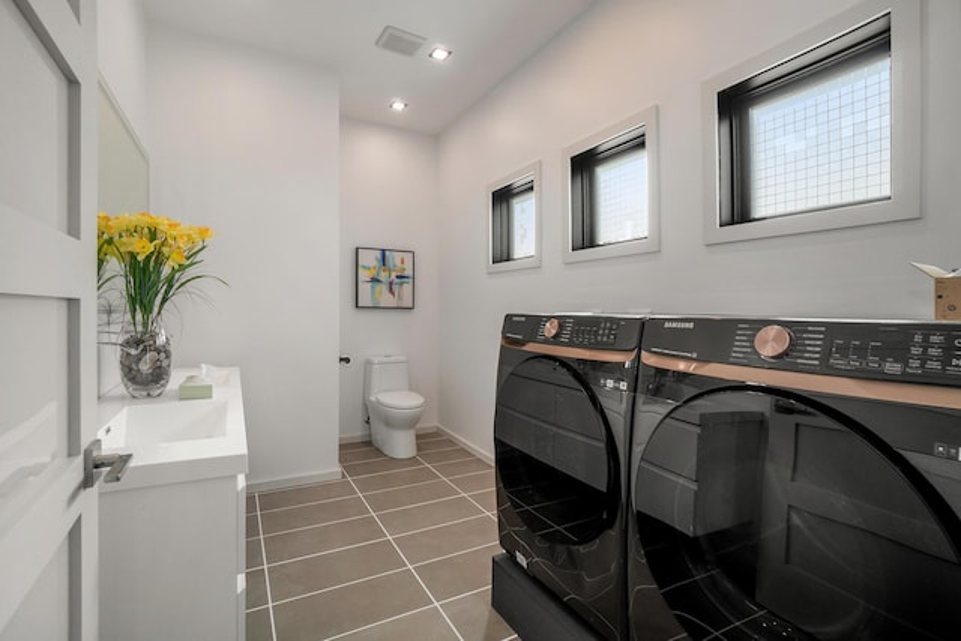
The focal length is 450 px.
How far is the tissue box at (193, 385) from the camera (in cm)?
180.6
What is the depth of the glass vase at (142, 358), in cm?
178.5
